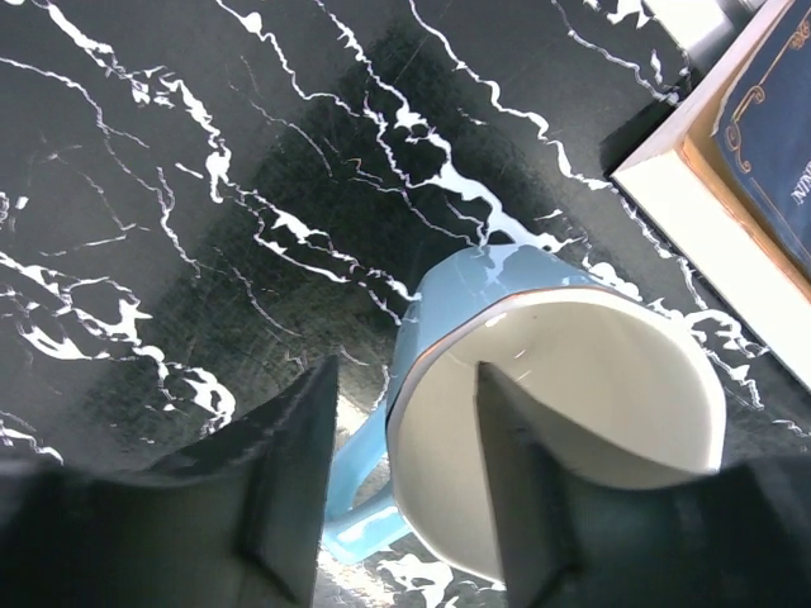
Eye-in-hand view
Operator: What is the current distance between the fingertips and the light blue cup at pixel (x=558, y=380)?
(A) 3 inches
(B) 2 inches
(C) 5 inches
Robot: A
